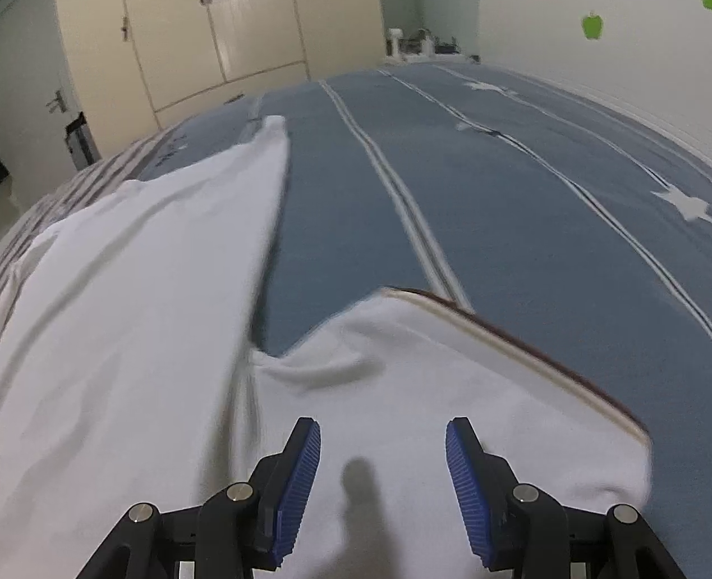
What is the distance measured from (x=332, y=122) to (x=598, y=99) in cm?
63.9

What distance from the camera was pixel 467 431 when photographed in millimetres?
100

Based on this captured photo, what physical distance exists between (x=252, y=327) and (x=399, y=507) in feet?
0.437

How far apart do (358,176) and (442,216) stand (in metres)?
0.111

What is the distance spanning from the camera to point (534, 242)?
0.227 metres

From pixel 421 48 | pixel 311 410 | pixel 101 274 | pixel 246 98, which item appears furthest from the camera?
pixel 421 48

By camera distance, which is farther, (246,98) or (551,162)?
(246,98)

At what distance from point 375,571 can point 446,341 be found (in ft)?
0.347

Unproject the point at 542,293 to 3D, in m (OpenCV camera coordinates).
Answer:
(0.114, 0.000, 0.191)

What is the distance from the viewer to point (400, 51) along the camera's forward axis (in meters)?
1.278

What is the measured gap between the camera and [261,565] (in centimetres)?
5.7

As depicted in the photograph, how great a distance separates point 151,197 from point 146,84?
60.06 inches

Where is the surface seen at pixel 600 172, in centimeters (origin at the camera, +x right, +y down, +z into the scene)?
(27.4, -14.7, 31.0)

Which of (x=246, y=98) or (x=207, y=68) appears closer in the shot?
(x=246, y=98)

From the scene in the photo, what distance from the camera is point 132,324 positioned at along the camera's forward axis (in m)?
0.218

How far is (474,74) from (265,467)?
99.5 centimetres

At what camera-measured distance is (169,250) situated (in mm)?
279

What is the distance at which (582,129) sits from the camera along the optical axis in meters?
0.424

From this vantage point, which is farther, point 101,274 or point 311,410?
point 101,274

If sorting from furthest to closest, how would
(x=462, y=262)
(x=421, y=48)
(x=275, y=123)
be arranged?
(x=421, y=48), (x=275, y=123), (x=462, y=262)

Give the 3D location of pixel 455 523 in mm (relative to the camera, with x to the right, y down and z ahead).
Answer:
(38, 90, 108)

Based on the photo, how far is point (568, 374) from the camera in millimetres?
124

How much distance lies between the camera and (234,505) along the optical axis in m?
0.066
